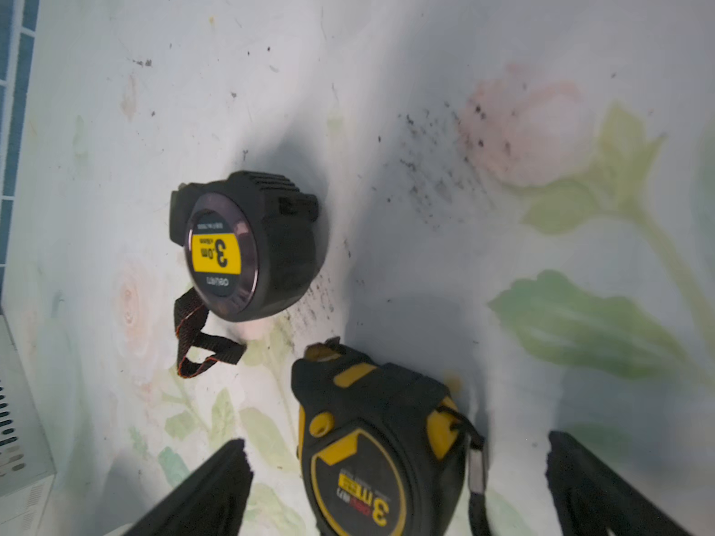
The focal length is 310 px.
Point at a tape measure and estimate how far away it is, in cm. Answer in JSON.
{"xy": [384, 431], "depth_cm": 9.5}
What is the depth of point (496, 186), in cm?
10.7
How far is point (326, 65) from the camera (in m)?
0.14
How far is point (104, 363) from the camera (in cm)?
29.3
